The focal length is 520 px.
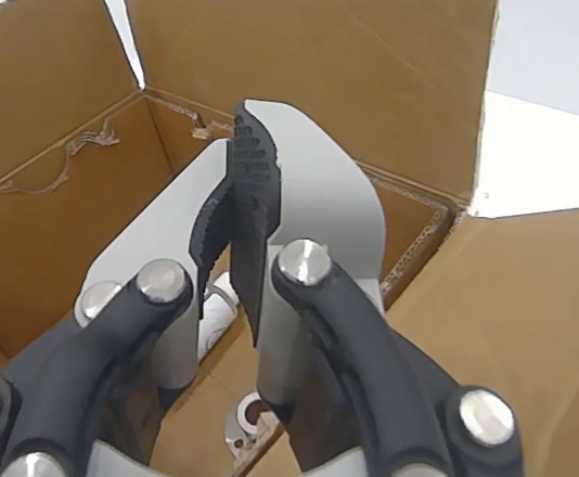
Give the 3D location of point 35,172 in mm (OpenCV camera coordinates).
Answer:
(-220, -52, 419)

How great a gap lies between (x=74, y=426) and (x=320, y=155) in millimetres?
63

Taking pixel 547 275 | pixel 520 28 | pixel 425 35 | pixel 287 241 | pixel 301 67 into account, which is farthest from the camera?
pixel 520 28

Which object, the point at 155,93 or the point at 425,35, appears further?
the point at 155,93

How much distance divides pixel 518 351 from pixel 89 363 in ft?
0.527

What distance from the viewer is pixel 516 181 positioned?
51.3 centimetres

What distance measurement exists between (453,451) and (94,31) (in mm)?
430

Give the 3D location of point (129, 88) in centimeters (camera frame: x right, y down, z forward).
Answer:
(-15.3, -13.5, 45.5)

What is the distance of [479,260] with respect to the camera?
247 millimetres

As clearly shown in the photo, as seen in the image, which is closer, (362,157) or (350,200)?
(350,200)

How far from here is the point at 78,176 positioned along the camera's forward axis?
1.481 ft

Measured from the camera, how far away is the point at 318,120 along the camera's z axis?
0.329m

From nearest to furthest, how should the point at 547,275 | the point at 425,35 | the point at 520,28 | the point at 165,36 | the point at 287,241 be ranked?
the point at 287,241, the point at 547,275, the point at 425,35, the point at 165,36, the point at 520,28

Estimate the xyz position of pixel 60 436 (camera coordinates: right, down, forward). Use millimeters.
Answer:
(-29, 24, 65)

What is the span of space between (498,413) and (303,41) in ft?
0.876

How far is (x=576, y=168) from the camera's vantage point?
51.2 centimetres

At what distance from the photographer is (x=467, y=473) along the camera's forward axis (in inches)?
2.83

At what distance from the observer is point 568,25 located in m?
1.866

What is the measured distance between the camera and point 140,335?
0.079 metres

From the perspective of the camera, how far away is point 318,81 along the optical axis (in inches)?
12.31

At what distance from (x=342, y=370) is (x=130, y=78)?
437 millimetres

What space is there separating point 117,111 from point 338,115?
9.39 inches

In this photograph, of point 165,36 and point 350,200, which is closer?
point 350,200
